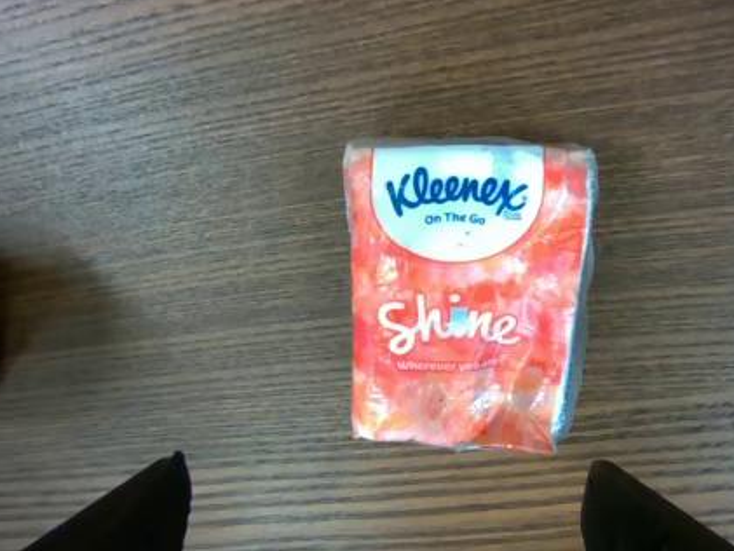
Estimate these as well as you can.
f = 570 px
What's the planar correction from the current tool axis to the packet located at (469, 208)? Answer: Right: 1.8 centimeters, up: 3.5 centimeters
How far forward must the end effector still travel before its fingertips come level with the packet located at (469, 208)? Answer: 4.4 centimeters
